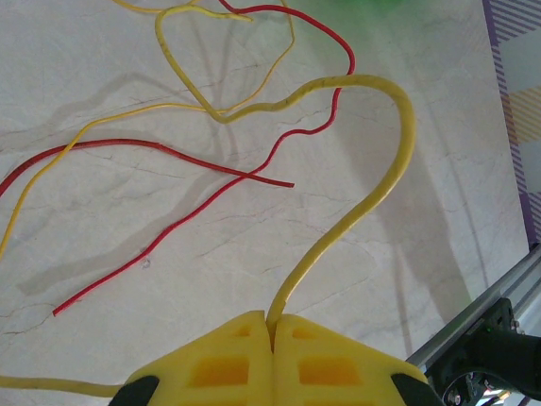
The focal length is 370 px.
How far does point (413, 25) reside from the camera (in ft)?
1.381

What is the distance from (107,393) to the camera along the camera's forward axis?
0.192m

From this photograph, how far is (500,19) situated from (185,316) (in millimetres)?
700

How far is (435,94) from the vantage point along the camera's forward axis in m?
0.438

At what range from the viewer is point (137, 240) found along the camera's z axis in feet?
0.683

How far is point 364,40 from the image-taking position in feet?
1.179

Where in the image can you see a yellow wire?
(398, 147)

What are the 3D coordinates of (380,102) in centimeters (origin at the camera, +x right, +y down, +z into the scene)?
(11.0, -10.0, 36.6)

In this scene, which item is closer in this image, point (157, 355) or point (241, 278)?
point (157, 355)

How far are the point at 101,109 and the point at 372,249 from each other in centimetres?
24.8

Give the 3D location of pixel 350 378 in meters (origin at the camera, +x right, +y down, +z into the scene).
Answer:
(0.016, 0.035, 0.073)

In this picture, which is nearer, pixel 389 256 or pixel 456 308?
pixel 389 256

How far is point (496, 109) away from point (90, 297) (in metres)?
0.598

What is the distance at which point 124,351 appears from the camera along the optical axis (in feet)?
0.654

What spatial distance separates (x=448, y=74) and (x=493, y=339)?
1.054ft

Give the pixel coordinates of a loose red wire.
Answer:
(135, 143)

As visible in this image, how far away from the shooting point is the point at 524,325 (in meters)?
0.530

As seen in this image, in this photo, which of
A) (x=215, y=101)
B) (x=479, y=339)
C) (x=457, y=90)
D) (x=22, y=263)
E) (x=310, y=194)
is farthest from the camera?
(x=457, y=90)

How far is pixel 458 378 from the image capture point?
1.291 feet
